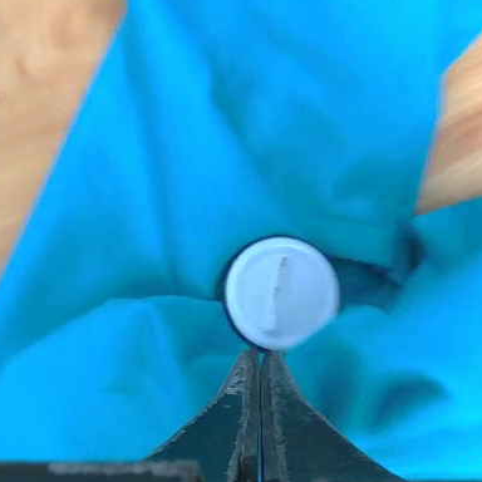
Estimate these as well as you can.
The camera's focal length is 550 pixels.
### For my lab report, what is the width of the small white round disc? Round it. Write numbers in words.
four centimetres

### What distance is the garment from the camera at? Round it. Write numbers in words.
twenty centimetres

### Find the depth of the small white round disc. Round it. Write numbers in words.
twenty-one centimetres

